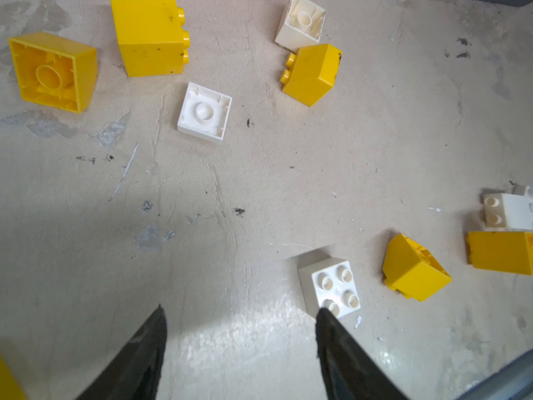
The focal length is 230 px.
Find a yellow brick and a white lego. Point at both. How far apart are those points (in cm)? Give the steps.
Yellow brick: at (148, 18), depth ≈ 14.2 cm
White lego: at (206, 105), depth ≈ 16.3 cm
Gap in the image plane ≈ 5.3 cm
Depth gap = 16.3 − 14.2 = 2.1 cm
Straight-line distance = √(gap in the image plane² + depth gap²) = √(5.3² + 2.1²) = 5.7 cm
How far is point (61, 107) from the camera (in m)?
0.141
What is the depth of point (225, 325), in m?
0.155
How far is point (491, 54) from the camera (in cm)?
28.3
